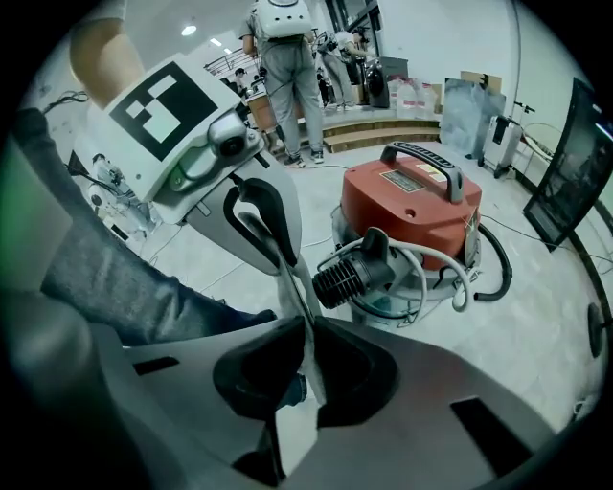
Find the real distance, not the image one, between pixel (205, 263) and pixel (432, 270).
~111.7 centimeters
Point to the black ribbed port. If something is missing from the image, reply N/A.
(349, 277)
